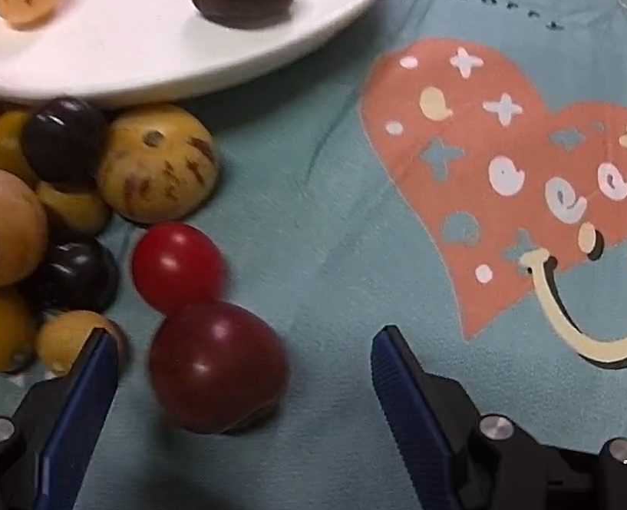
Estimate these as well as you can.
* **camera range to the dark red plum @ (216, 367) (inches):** 5
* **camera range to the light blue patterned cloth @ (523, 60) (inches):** 8
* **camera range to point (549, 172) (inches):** 7
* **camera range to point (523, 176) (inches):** 7
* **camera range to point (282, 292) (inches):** 6
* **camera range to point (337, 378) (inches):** 6
